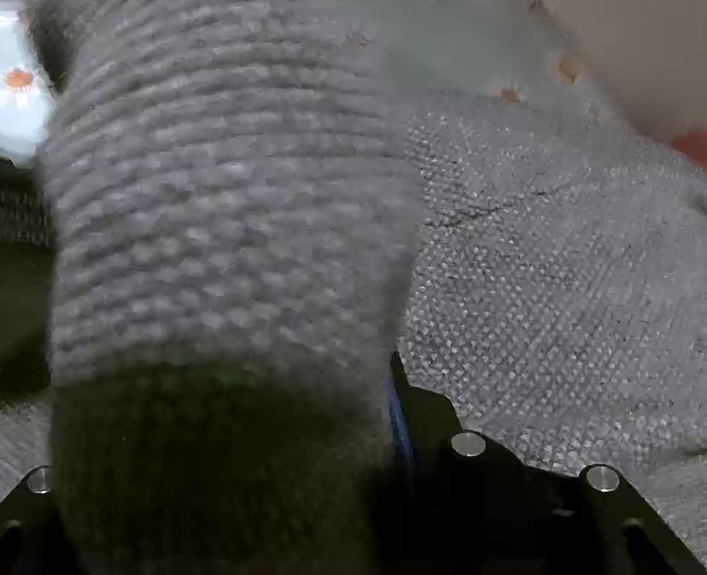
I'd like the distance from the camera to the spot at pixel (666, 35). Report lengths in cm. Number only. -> 79.2
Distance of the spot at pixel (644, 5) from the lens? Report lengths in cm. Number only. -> 77.5
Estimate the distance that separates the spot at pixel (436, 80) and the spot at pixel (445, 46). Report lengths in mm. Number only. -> 54
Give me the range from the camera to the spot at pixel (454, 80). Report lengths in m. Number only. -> 0.407
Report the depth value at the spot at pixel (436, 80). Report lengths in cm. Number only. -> 40.2
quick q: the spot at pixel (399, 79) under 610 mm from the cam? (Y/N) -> Y
